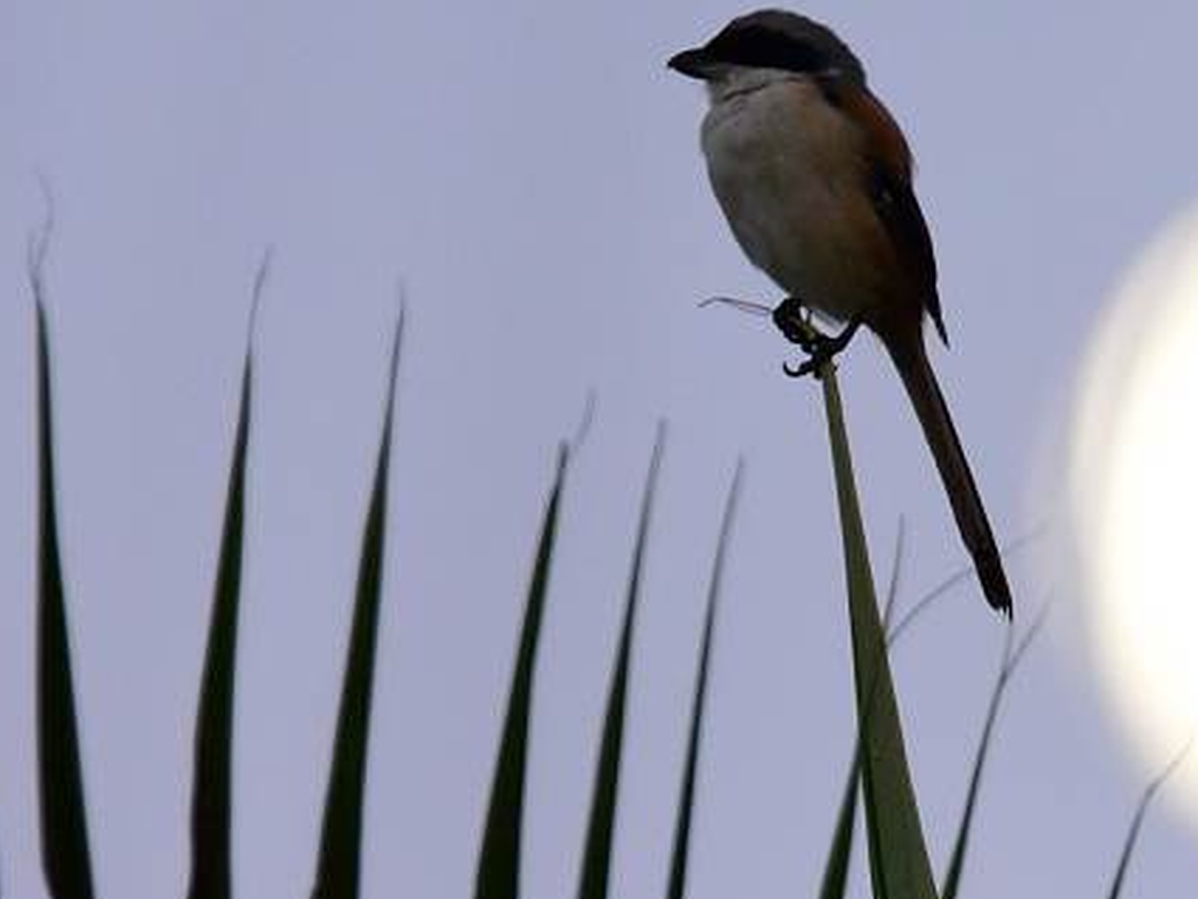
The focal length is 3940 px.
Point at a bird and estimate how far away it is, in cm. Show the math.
Position in the image: (832, 221)
Endpoints: (739, 21), (1004, 615)
Size in pixels = √((1004 - 739)² + (615 - 21)²) = 650 px
Real size ≈ 22.5 cm
Depth = focal length × real size / size in pixels = 3940 × 22.5 / 650 = 136.4 cm
